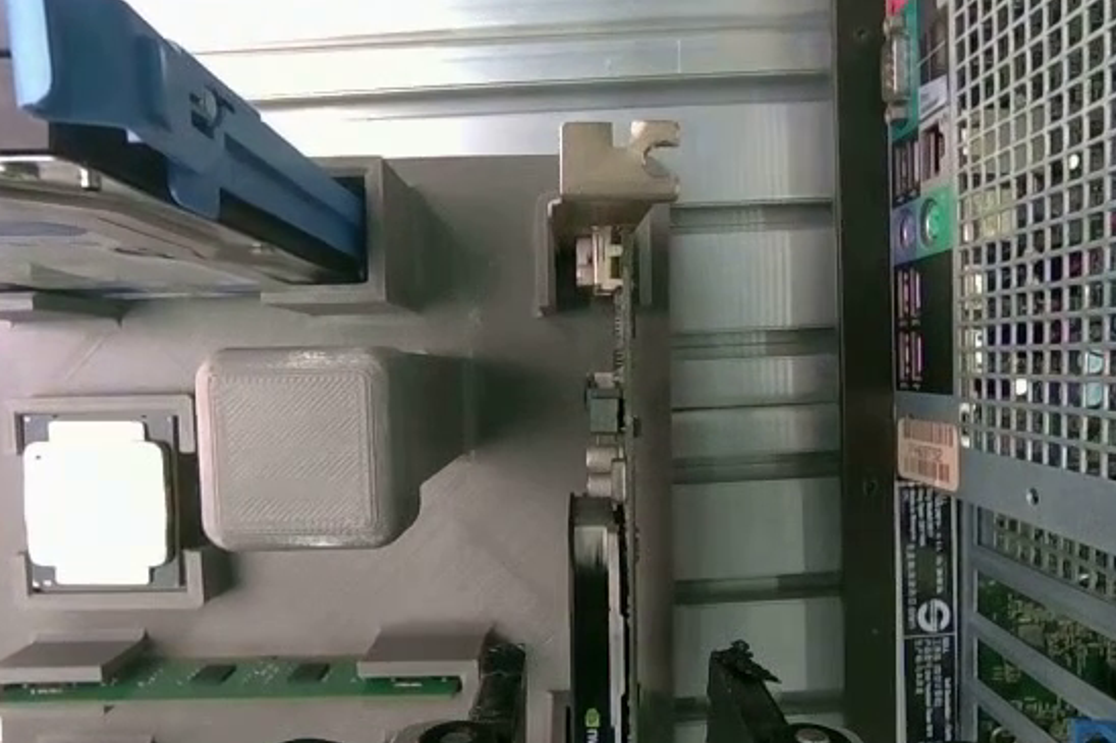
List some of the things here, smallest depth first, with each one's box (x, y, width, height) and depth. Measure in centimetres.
gray plastic block: [198, 346, 266, 206], 11.1 cm
gray plastic block: [261, 159, 177, 159], 22.5 cm
gray plastic block: [356, 627, 135, 67], 24.1 cm

